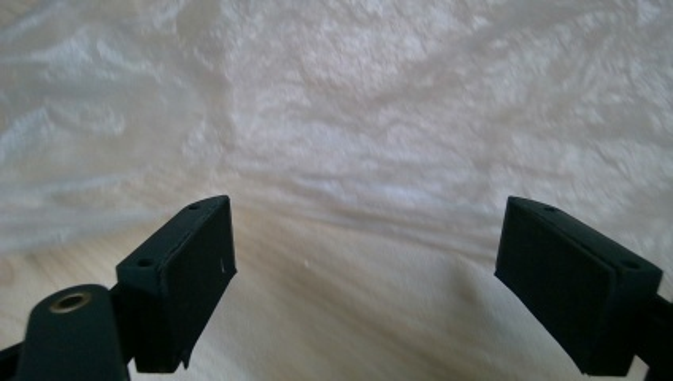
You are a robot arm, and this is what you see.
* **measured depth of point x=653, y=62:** 15 cm
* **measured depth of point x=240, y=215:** 13 cm
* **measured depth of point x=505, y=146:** 14 cm
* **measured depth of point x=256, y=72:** 16 cm
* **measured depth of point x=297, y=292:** 12 cm
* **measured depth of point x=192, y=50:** 17 cm
